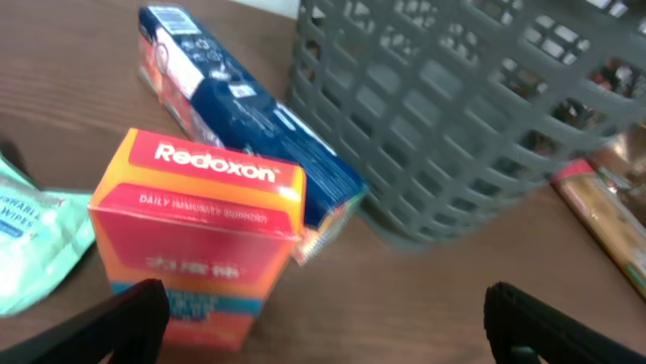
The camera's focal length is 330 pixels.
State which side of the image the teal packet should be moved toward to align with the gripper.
right
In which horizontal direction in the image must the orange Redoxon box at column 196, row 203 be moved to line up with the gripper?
right
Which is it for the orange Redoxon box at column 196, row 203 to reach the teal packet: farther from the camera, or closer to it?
farther
